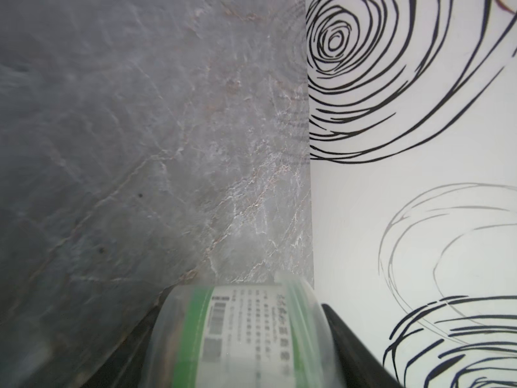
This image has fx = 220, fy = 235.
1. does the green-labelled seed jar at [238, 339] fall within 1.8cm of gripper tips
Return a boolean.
false
